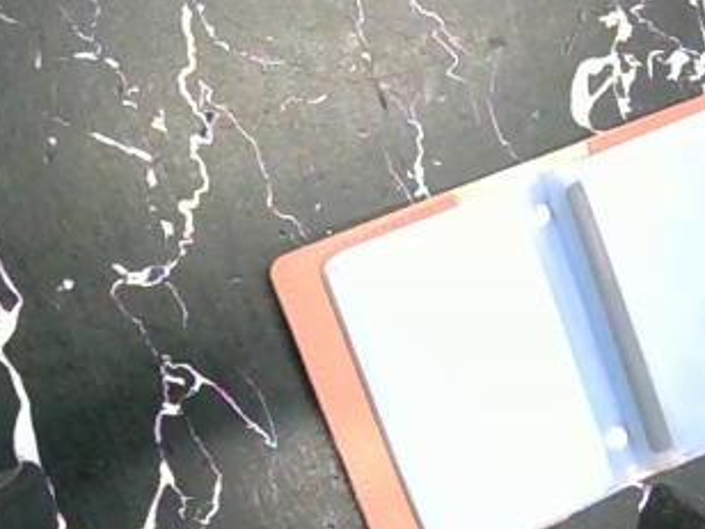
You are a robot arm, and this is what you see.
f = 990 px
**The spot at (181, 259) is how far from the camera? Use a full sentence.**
The distance from the camera to the spot at (181, 259) is 282mm.

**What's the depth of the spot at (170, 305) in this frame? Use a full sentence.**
The spot at (170, 305) sits 282mm from the camera.

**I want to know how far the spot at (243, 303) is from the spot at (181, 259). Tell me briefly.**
Straight-line distance, the spot at (243, 303) to the spot at (181, 259): 21mm.

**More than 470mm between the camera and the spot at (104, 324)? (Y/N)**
N

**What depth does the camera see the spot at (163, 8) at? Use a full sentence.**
From where the picture was taken, the spot at (163, 8) is about 281mm away.

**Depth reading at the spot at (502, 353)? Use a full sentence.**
The spot at (502, 353) sits 283mm from the camera.

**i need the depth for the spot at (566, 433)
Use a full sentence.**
Seen from the camera, the spot at (566, 433) lies at a depth of 286mm.

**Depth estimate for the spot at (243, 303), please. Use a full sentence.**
The spot at (243, 303) has a depth from the camera of 285mm.

